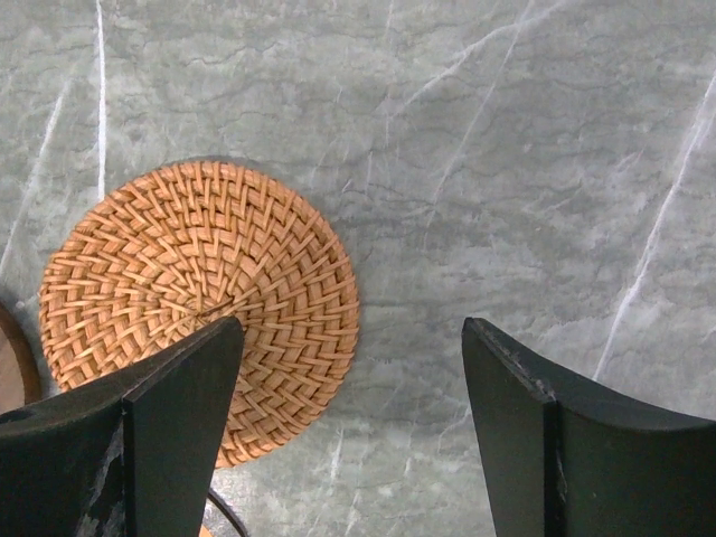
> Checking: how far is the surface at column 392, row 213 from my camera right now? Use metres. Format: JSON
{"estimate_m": 0.163}
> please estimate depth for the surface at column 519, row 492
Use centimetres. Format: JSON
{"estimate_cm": 9.1}
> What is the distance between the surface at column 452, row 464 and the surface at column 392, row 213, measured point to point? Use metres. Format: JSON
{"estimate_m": 0.088}
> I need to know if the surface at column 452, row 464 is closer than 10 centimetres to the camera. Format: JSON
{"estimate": false}
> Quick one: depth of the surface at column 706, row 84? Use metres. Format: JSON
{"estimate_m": 0.168}
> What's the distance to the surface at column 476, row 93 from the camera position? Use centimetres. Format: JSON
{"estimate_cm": 16.4}
